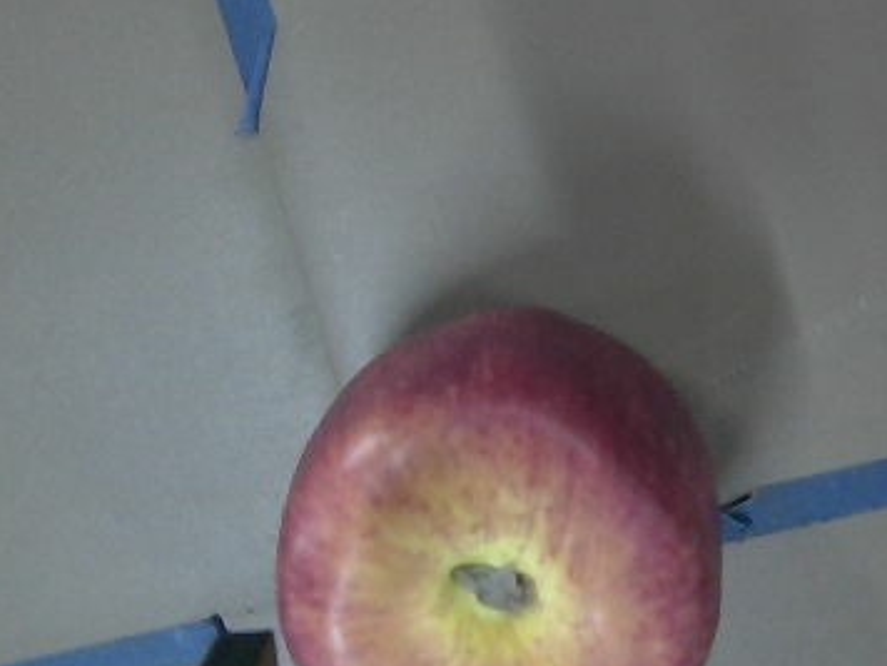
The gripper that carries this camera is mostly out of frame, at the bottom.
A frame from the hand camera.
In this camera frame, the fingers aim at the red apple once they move up.
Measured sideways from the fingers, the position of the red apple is 1.7 cm to the left.
